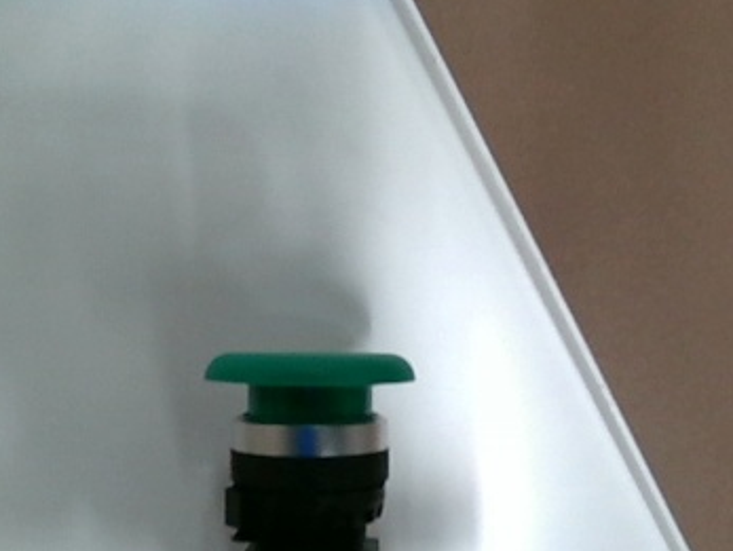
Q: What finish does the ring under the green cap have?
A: shiny, metallic
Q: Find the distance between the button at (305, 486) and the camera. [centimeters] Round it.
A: 14 cm
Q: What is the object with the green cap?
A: a push button
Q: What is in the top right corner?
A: a plain brown surface
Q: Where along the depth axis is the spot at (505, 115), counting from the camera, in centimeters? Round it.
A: 26 cm
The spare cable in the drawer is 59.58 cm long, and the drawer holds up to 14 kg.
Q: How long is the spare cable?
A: 59.58 cm
